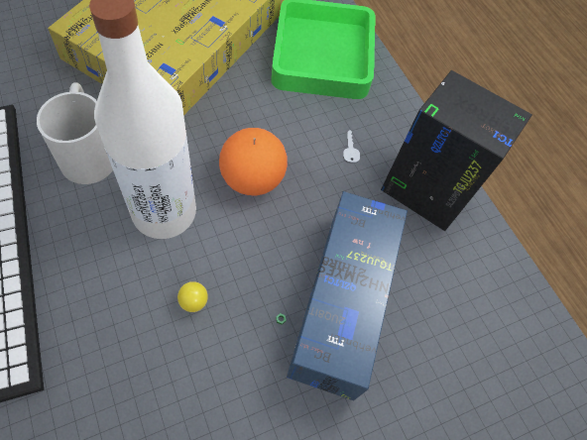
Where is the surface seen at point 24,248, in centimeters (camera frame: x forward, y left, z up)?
(56.5, 29.3, -3.1)

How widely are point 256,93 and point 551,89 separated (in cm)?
130.8

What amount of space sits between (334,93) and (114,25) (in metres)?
0.406

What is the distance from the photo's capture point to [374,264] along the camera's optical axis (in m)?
0.538

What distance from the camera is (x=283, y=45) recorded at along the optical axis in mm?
747

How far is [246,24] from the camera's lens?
695 millimetres

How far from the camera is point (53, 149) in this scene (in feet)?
1.848

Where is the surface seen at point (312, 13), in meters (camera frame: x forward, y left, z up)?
(0.764, -0.028, 0.299)

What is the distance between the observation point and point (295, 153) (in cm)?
67.1

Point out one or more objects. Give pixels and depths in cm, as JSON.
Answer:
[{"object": "tray", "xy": [324, 49], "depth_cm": 75.1}, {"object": "box", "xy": [349, 298], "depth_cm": 51.9}, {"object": "ball", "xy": [192, 296], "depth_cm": 54.3}]

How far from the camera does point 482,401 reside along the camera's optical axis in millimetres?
557

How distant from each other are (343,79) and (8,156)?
424 millimetres

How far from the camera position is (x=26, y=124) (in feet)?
2.139

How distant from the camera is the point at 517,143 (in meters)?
1.575

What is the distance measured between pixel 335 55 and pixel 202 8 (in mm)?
194
